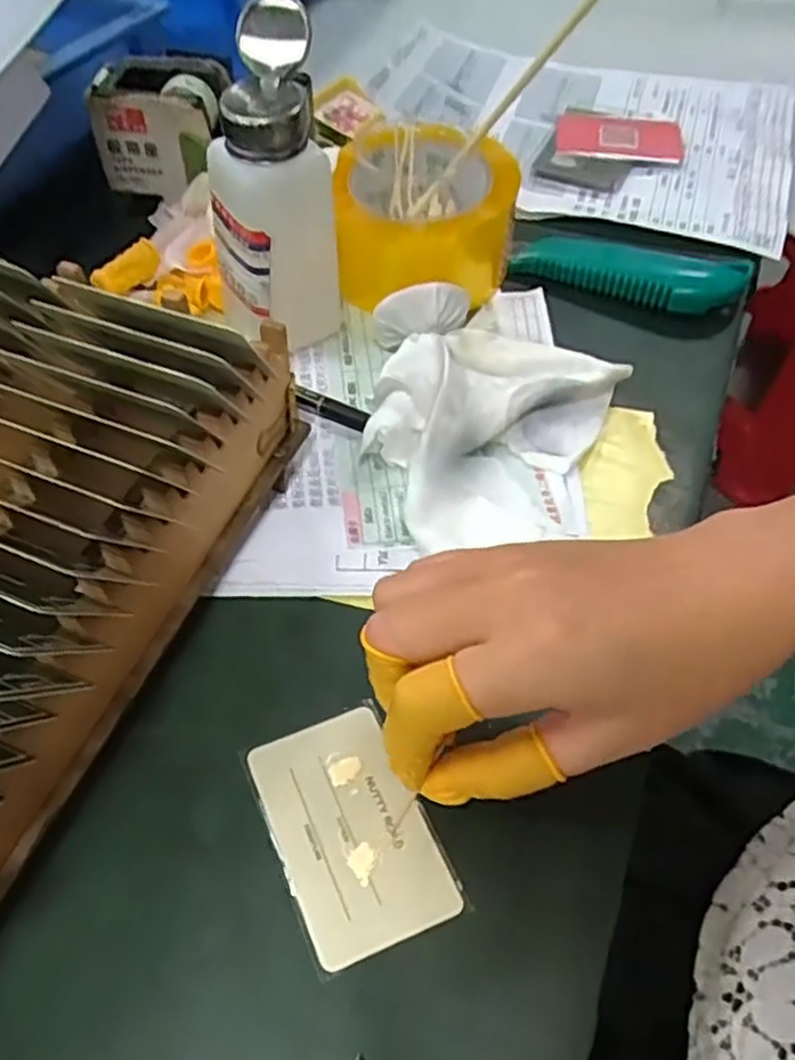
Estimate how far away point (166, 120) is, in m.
0.447
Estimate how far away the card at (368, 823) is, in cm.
28.4
